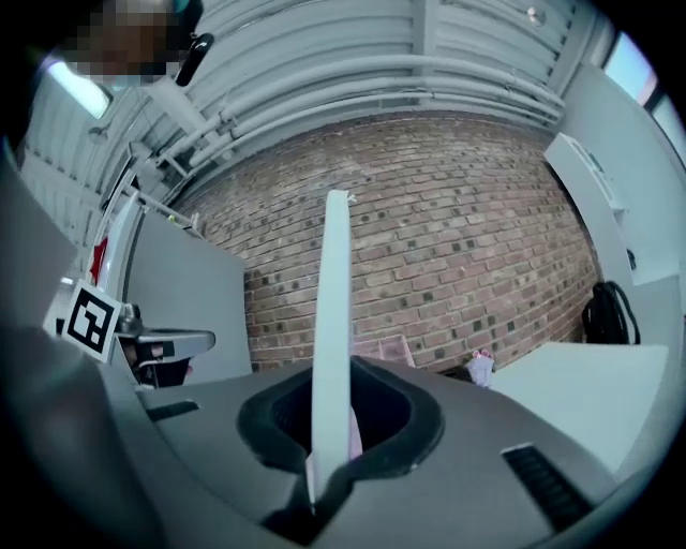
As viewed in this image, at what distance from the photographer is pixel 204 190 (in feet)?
3.682

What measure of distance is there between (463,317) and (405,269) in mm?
317

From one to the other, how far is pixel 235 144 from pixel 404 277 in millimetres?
1524

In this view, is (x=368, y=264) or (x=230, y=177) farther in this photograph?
(x=230, y=177)

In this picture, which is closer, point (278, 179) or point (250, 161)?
point (278, 179)

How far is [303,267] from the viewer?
0.735 m

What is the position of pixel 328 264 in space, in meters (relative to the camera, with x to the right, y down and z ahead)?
(-0.011, -0.007, 0.101)

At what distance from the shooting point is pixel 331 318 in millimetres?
90

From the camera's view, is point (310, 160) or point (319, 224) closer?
point (319, 224)

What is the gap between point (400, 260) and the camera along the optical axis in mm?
665

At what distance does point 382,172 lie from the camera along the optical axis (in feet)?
2.589

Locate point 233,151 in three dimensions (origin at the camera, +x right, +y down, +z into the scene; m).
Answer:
(-1.016, -1.116, 1.068)

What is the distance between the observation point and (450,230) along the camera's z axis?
655 mm

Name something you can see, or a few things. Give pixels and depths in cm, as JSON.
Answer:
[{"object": "notebook", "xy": [332, 322], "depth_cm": 8.9}]

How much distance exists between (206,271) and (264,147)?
1.239 meters

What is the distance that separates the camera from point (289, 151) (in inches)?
38.64

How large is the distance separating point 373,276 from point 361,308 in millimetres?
143

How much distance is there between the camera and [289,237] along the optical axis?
78.7cm
